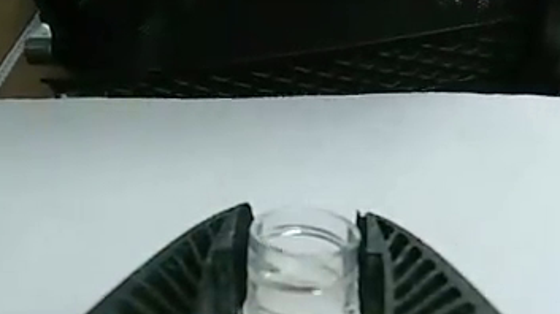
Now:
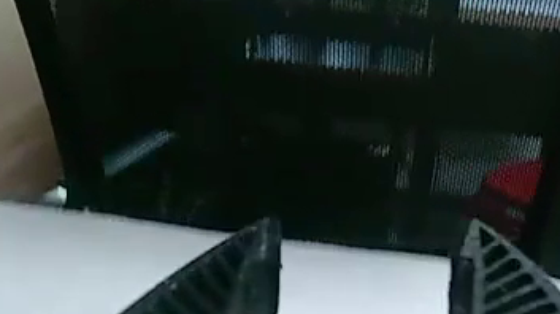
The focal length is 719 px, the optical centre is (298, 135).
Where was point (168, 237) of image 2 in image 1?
[147, 116]
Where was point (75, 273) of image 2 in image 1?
[59, 181]
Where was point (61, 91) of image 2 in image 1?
out of view
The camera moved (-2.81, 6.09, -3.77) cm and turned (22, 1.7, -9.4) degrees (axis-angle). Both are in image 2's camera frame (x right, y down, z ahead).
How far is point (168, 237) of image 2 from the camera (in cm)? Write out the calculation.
In image 1: (147, 116)
Lens distortion: small
Without the rotation = (147, 116) rotated by (-22, -1.7, 9.4) degrees = (96, 374)
Shift in y = 374 − 237 = 137 px
Pixels from centre = 374 − 135 = 239 px
Depth = (focal length × move down − pixels from centre × move ahead) ÷ shift = (719 × 6.09 − 239 × (-3.77)) ÷ 137 = (4378.71 − (-901.03)) ÷ 137 = 5279.74 ÷ 137 = 38.5 cm
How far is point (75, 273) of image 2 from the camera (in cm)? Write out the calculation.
In image 1: (59, 181)
Lens distortion: small
Without the rotation = (59, 181) rotated by (-22, -1.7, 9.4) degrees = (-18, 433)
Shift in y = 433 − 273 = 160 px
Pixels from centre = 433 − 135 = 298 px
Depth = (focal length × move down − pixels from centre × move ahead) ÷ shift = (719 × 6.09 − 298 × (-3.77)) ÷ 160 = (4378.71 − (-1123.46)) ÷ 160 = 5502.17 ÷ 160 = 34.4 cm
